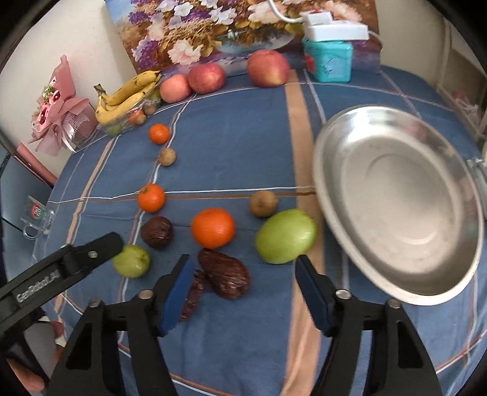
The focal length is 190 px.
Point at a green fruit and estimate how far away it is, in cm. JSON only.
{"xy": [288, 234], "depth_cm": 13.5}
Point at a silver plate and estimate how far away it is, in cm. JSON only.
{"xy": [398, 196], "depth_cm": 14.7}
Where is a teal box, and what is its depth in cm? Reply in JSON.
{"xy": [328, 59], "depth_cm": 21.3}
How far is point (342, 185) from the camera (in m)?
0.165
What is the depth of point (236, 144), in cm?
22.8
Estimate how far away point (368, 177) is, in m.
0.165
